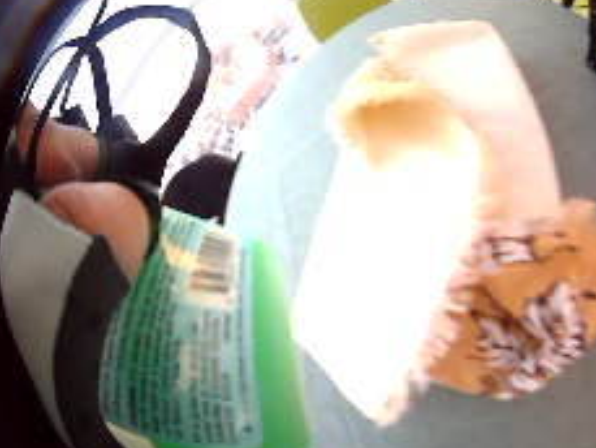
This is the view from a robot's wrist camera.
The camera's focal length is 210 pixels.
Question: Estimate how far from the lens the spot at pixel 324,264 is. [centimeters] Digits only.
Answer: 18.9

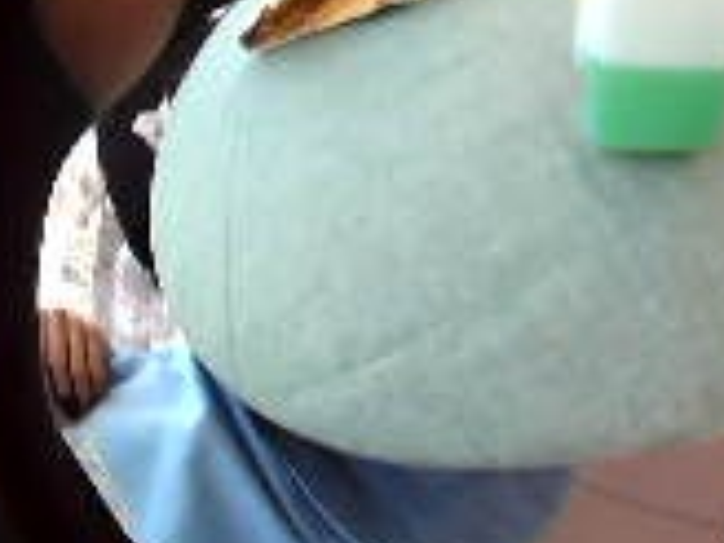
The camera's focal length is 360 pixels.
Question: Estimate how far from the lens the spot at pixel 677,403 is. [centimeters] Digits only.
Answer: 8.2

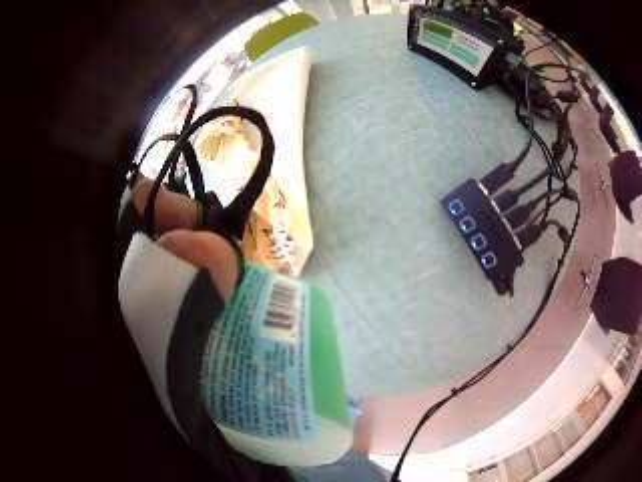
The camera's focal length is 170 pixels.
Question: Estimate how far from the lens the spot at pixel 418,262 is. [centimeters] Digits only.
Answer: 16.4

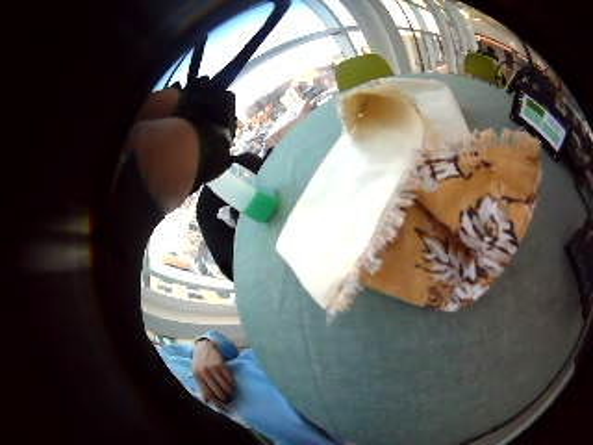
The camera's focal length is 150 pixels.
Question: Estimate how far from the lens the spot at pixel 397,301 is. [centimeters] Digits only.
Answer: 12.9

